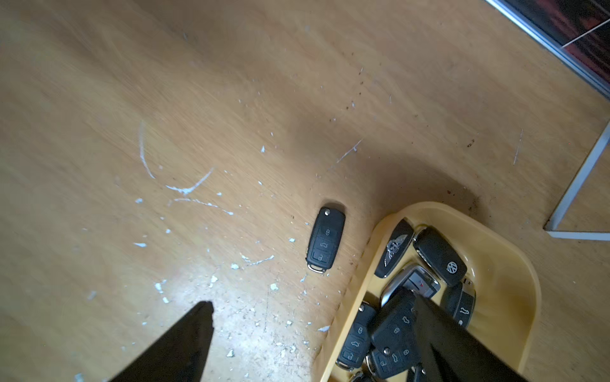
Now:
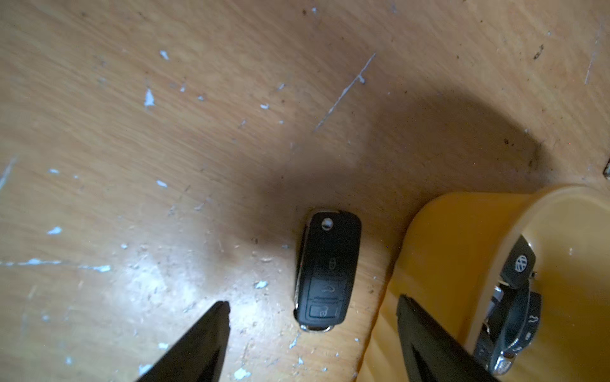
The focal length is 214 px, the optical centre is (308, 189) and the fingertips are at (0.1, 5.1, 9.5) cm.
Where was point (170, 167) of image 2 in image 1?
[264, 176]
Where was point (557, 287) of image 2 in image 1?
[487, 295]
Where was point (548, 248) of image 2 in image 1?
[480, 266]
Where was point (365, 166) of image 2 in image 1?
[354, 191]
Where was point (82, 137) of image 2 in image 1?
[237, 160]
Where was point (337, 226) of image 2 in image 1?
[332, 214]
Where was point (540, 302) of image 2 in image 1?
[472, 303]
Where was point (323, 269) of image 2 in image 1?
[322, 234]
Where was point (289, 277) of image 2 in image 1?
[306, 240]
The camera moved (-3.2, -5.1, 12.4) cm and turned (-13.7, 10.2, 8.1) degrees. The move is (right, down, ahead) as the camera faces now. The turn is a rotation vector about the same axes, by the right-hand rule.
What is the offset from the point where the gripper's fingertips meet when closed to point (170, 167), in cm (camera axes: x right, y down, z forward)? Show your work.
Same point in image 1: (264, 176)
Lens distortion: small
With the camera's turn undone = (264, 176) rotated by (13.7, -10.2, -8.1) degrees = (214, 131)
Shift in x = 214 - 170 = 44 px
Pixels from centre = 214 - 308 = -94 px
Depth = (focal length × move right - pixels from centre × move ahead) / shift = (214 × (-3.2) - (-94) × 12.4) / 44 = (-684.8 - (-1165.6)) / 44 = 480.8 / 44 = 10.9 cm
Right of the camera = (x - centre x) × depth / focal length = (170 - 308) × 10.9 / 214 = -7.0 cm
Down from the camera = (y - centre y) × depth / focal length = (167 - 189) × 10.9 / 214 = -1.1 cm
From the fingertips = (right, down, depth) - fingertips = (-7.0, -1.1, 10.9) - (0.1, 5.1, 9.5) = (-7.1, -6.2, 1.4) cm
If I closed now, would that point be between the fingertips? no
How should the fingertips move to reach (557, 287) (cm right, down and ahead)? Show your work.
Same point in image 1: (487, 295)
Lens distortion: small
With the camera's turn undone = (487, 295) rotated by (13.7, -10.2, -8.1) degrees = (429, 210)
Shift in x = 429 - 557 = -128 px
Pixels from centre = 429 - 308 = 121 px
Depth = (focal length × move right - pixels from centre × move ahead) / shift = (214 × (-3.2) - 121 × 12.4) / (-128) = (-684.8 - 1500.4) / (-128) = -2185.2 / (-128) = 17.1 cm
Right of the camera ≈ 20.0 cm
Down from the camera ≈ 7.3 cm
From the fingertips = (right, down, depth) - fingertips = (20.0, 7.3, 17.1) - (0.1, 5.1, 9.5) = (19.9, 2.2, 7.6) cm
If I closed now, would that point be between the fingertips? no
